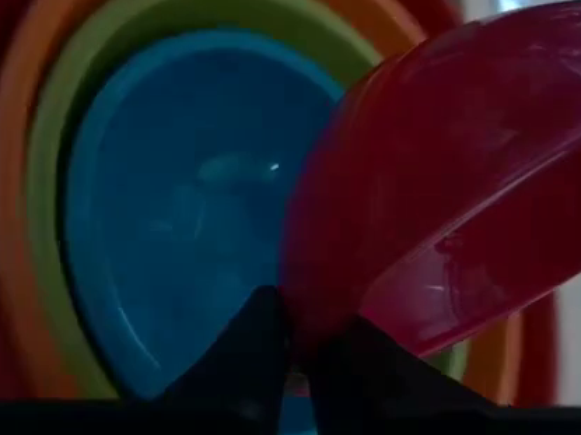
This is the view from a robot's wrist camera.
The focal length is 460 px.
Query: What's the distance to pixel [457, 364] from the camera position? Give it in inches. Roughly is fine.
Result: 9 inches
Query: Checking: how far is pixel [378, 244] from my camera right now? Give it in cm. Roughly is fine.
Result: 8 centimetres
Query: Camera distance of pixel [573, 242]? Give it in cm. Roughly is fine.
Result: 16 centimetres
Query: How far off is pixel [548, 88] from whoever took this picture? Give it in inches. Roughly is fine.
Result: 3 inches
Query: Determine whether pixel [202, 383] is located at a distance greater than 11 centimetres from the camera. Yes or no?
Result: no
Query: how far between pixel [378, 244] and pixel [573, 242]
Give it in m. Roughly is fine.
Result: 0.11 metres
